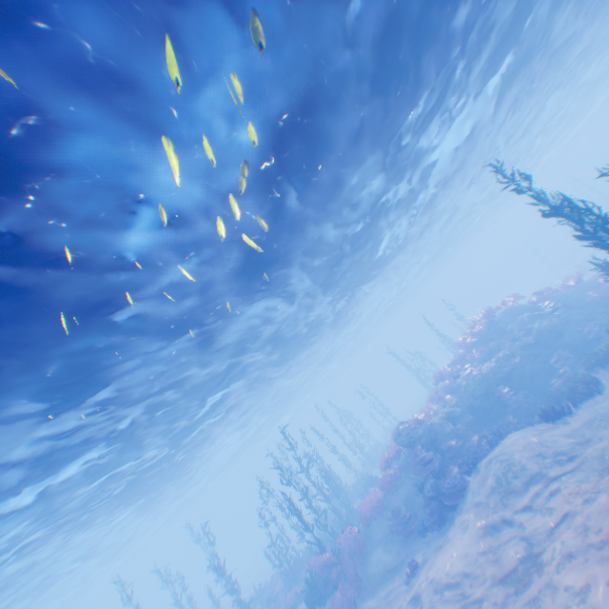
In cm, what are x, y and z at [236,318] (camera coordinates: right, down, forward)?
(-330, 67, 1477)

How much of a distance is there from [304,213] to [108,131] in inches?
296

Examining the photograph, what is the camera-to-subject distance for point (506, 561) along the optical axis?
7.89 metres

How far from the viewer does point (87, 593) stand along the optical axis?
48438 millimetres

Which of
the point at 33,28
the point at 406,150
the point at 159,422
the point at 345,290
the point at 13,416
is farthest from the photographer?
the point at 345,290

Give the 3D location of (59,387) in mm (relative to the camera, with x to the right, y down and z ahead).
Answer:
(-7883, 2679, 9797)

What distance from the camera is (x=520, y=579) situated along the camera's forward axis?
23.1ft

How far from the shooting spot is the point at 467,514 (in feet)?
34.7

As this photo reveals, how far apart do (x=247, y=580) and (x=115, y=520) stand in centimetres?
1732

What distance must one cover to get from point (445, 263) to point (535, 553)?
55.6 metres

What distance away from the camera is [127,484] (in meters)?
22.1

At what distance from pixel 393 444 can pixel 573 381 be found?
9.66 meters

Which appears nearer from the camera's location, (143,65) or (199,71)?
(143,65)

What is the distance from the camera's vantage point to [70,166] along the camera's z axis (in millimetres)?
5688

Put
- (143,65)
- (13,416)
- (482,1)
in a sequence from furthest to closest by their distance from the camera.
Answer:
(482,1) → (13,416) → (143,65)

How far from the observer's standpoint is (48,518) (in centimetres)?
1666

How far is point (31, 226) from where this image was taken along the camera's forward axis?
5961 mm

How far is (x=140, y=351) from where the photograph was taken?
1138cm

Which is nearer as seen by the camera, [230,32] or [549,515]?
[230,32]

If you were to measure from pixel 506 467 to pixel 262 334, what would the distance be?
43.2ft

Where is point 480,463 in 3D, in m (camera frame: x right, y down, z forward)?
(6.78, 6.16, 11.77)

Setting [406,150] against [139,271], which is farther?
[406,150]

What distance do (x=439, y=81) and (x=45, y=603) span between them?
56.1 m
